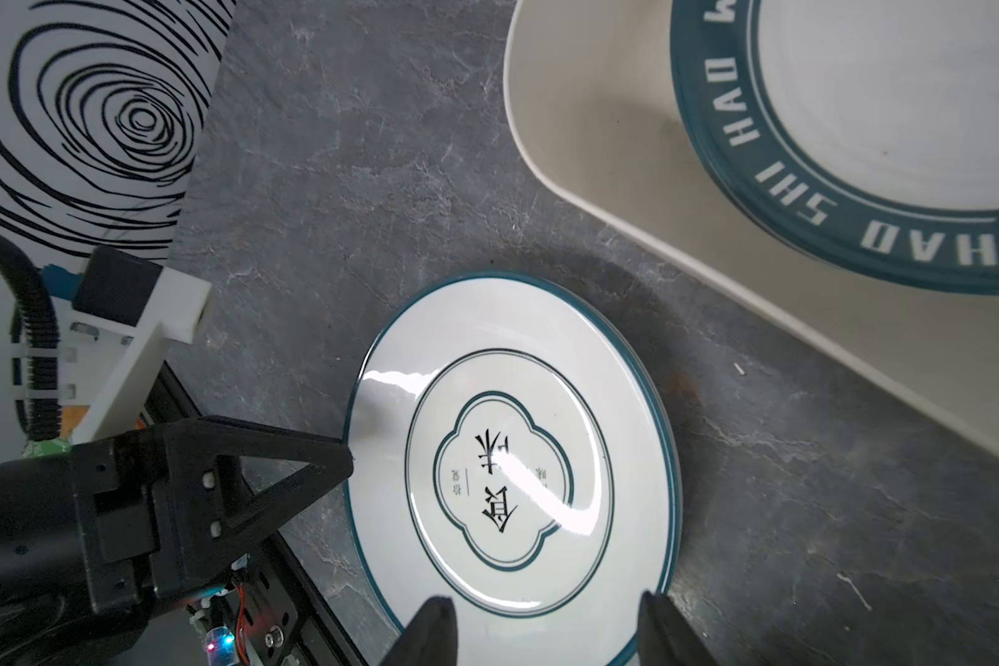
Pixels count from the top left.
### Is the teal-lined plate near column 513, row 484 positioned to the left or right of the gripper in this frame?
left

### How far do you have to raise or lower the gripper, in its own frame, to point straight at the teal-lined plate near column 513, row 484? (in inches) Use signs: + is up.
-2.5

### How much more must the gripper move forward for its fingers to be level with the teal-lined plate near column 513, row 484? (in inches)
4.5

